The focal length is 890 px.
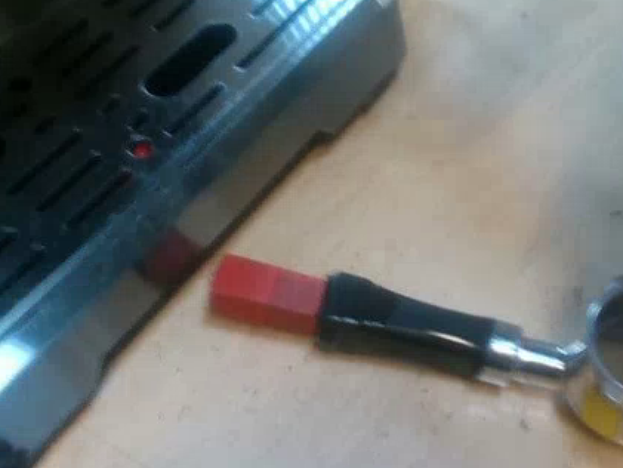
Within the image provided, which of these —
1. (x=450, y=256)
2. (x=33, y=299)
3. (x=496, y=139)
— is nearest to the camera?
(x=33, y=299)

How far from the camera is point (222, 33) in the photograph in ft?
1.40

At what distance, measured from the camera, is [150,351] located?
0.38m

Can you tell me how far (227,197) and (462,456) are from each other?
14.5cm

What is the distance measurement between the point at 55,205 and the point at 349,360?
13.5cm

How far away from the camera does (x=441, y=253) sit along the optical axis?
412mm

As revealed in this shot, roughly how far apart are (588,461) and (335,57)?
208mm

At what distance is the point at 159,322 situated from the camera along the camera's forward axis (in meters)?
0.39

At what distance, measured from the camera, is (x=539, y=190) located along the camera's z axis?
43.6 centimetres

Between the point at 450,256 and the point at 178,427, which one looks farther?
the point at 450,256

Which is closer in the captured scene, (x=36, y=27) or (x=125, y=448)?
(x=125, y=448)

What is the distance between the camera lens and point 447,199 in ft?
1.42

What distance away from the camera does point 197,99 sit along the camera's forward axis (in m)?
0.39

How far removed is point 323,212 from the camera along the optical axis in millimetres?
427

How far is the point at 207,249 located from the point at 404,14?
0.648 feet

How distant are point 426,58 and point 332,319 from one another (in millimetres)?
197

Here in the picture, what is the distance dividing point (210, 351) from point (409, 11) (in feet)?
0.81

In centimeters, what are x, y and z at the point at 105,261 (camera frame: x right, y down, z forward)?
(-7.9, 1.1, 34.3)

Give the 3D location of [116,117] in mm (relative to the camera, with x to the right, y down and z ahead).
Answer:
(-83, -49, 386)

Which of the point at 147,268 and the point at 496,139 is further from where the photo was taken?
the point at 496,139

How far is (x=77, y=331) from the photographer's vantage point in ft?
1.09

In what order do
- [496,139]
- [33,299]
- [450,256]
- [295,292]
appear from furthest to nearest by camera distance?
[496,139]
[450,256]
[295,292]
[33,299]

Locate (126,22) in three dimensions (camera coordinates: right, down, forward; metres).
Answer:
(-0.085, -0.097, 0.423)
